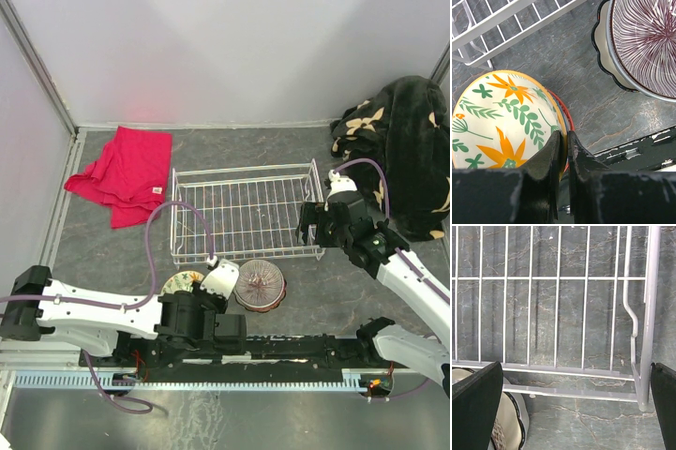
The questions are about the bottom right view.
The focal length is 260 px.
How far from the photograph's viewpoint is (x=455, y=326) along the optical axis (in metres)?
0.32

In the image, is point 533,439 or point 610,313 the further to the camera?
point 533,439

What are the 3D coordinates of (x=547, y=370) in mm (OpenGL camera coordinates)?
(-19, -37, -297)

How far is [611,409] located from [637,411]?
0.092 ft

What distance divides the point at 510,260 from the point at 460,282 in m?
0.07

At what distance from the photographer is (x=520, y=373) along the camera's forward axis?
0.31 metres

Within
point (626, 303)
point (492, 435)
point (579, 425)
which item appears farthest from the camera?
point (579, 425)

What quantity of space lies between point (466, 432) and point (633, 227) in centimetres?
24.5

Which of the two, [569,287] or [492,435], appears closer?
[492,435]

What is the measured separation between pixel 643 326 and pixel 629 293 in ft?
0.12

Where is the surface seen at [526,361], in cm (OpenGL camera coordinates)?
(-4.3, -2.7, -30.3)

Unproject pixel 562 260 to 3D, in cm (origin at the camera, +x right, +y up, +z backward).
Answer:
(-0.1, 8.4, -28.4)

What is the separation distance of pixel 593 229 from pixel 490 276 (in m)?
0.13

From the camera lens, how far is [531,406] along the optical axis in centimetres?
30.5

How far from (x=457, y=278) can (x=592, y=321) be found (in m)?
0.17

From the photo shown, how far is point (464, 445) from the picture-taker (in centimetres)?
10.1

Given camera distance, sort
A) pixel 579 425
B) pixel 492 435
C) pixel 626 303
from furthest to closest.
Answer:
pixel 579 425 > pixel 626 303 > pixel 492 435

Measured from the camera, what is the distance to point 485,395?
122 millimetres

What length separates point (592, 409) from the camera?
0.29 metres

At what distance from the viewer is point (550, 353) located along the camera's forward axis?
0.967ft

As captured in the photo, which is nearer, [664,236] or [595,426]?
[664,236]

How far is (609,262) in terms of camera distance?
0.891 ft

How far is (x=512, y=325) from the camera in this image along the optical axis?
304mm
